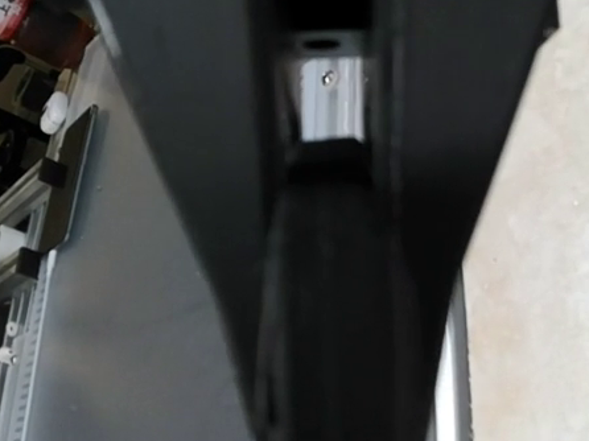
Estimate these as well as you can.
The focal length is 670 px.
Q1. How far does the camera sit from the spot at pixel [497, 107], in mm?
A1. 75 millimeters

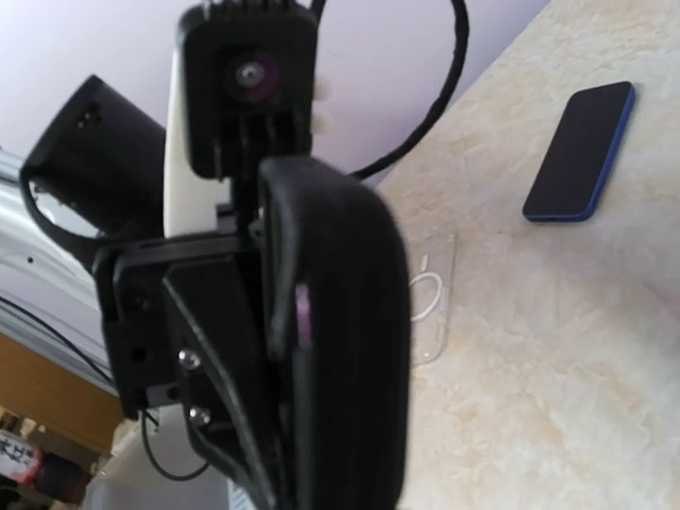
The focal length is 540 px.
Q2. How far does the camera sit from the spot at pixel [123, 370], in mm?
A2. 173 millimeters

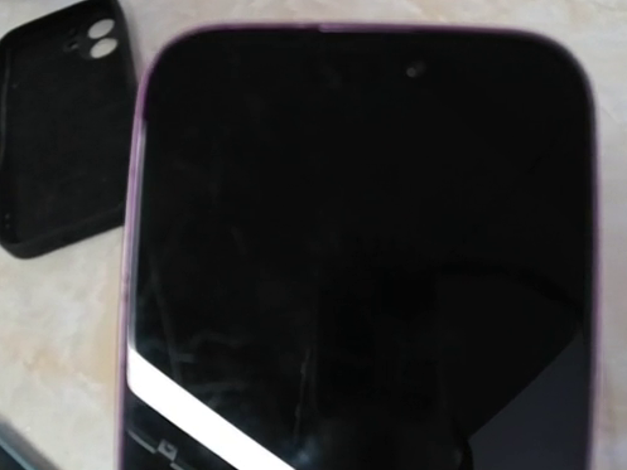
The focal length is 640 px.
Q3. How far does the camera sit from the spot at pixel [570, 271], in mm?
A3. 89 millimeters

